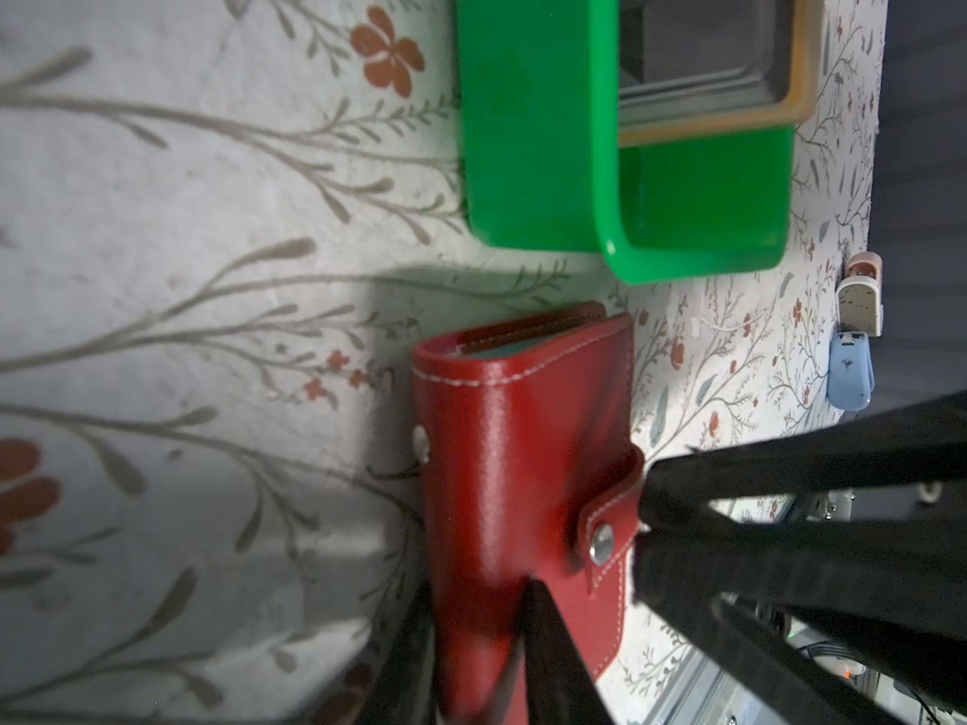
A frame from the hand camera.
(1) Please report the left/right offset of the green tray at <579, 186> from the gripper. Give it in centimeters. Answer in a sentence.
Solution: The left/right gap between the gripper fingers and the green tray at <579, 186> measures 1.6 centimeters to the right.
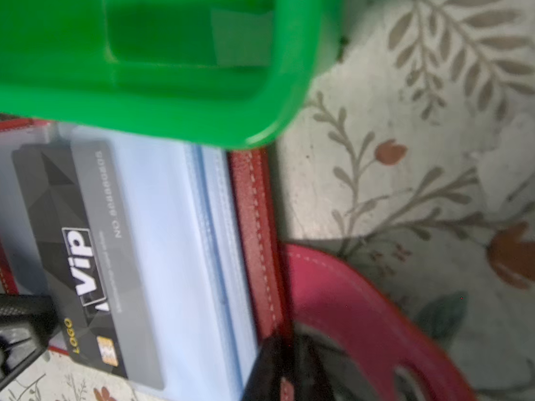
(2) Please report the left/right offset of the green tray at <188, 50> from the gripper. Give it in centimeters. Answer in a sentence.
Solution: The left/right gap between the gripper fingers and the green tray at <188, 50> measures 2.7 centimeters to the left.
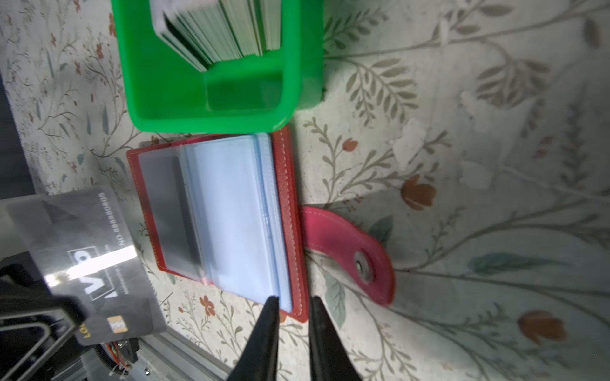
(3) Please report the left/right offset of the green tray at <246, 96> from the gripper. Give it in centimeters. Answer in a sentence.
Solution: The left/right gap between the gripper fingers and the green tray at <246, 96> measures 2.4 centimeters to the left.
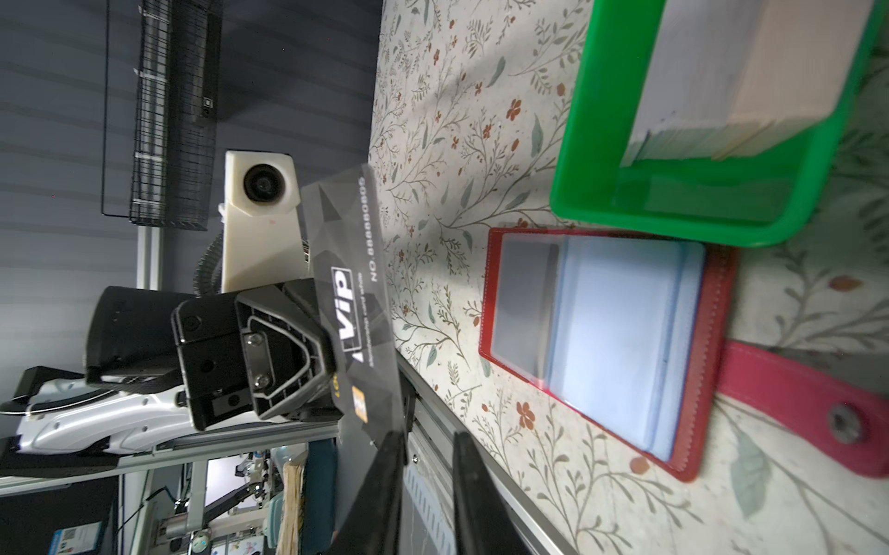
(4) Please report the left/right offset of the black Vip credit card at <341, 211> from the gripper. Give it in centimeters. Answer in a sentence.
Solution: The left/right gap between the gripper fingers and the black Vip credit card at <341, 211> measures 2.6 centimeters to the left.
